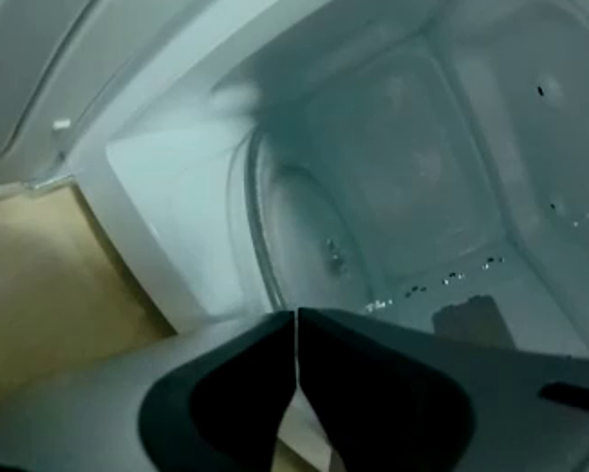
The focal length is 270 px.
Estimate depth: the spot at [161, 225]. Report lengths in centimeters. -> 10 centimeters
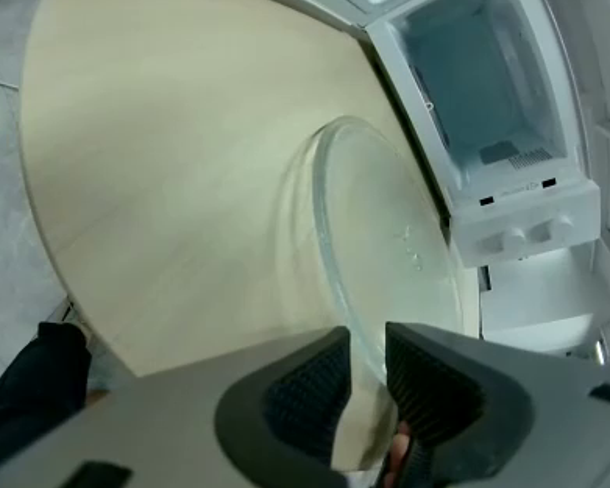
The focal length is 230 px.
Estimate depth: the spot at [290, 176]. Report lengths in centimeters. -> 14 centimeters
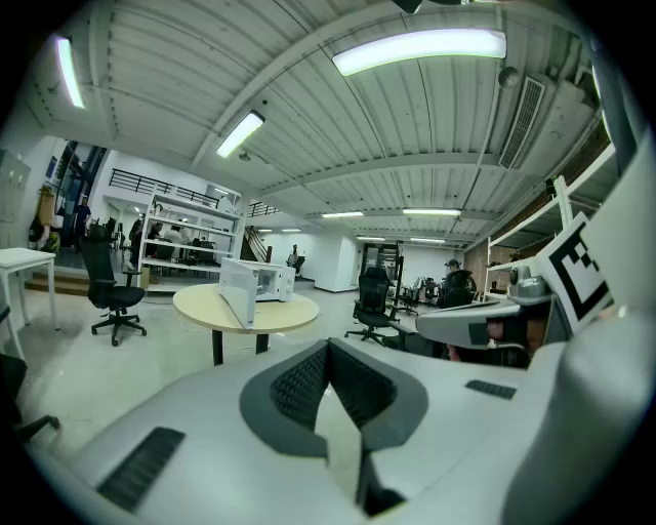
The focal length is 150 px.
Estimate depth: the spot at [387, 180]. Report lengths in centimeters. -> 279 centimeters
